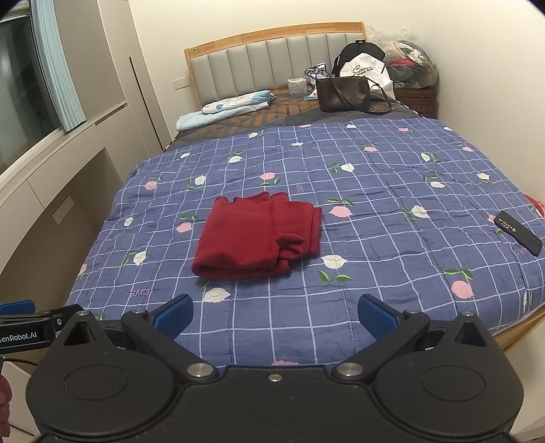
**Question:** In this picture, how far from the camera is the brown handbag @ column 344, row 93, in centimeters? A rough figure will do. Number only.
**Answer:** 123

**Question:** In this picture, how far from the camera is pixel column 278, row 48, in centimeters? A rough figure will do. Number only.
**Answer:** 162

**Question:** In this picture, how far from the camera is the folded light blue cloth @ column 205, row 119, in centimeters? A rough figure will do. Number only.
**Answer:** 152

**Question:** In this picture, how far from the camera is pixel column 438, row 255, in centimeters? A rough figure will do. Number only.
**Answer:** 47

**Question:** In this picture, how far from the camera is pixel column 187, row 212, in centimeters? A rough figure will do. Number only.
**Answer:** 76

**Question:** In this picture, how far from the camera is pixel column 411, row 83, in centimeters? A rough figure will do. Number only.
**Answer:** 164

